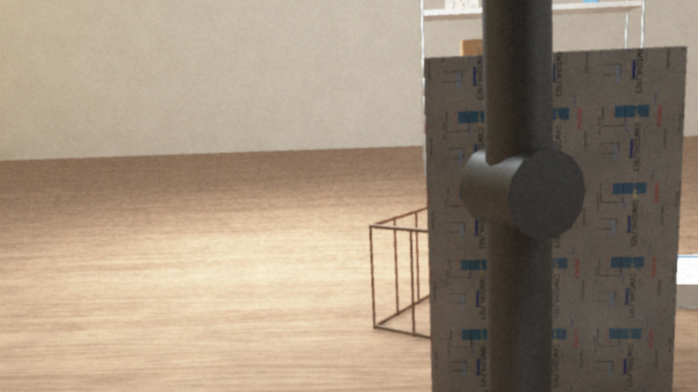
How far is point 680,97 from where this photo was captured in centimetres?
44.7

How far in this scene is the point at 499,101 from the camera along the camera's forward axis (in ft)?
1.247

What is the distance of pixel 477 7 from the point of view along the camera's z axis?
2076 millimetres

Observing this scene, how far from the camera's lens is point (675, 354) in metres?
0.576

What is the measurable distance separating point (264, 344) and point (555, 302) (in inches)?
12.65

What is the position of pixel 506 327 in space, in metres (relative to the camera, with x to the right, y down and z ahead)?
(0.103, 0.087, 0.399)

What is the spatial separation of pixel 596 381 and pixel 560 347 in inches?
1.65

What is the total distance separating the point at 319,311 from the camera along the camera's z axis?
761mm

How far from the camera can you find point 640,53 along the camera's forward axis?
1.464ft

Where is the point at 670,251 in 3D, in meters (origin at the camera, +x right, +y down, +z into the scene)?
(0.248, 0.043, 0.464)

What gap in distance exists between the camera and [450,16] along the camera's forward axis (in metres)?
2.138

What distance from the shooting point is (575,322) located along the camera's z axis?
48.1cm

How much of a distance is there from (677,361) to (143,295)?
0.666 meters

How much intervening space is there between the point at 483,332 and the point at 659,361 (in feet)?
0.461

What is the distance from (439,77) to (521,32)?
0.106 meters

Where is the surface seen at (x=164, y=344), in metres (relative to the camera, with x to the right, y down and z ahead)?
(-0.200, 0.162, 0.679)

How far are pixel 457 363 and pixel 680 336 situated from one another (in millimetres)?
280

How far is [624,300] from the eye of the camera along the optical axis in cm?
47.4
